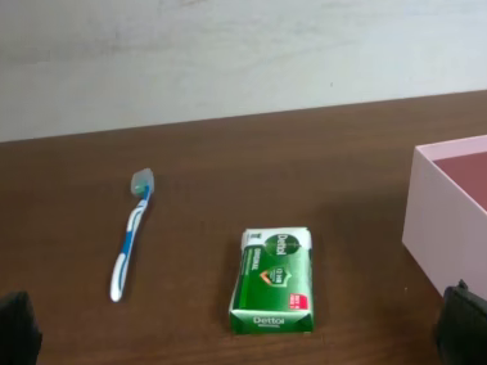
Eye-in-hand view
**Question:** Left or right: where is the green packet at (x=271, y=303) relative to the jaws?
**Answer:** Right for the green packet at (x=271, y=303).

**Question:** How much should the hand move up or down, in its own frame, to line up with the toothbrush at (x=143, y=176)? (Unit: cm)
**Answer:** Move the gripper 14.7 cm down.

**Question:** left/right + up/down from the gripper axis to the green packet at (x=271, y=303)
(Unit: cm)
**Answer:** Go 2.1 cm right and 13.4 cm down.

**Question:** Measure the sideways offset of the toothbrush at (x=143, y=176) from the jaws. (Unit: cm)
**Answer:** Roughly 11.0 cm left.

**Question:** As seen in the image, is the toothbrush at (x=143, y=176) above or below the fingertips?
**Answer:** The toothbrush at (x=143, y=176) appears above the fingertips in the image.

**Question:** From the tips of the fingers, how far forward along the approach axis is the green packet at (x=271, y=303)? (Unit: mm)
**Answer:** 139 mm or so.

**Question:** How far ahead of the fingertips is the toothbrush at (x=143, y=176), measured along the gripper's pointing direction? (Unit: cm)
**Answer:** It's 34.9 cm.

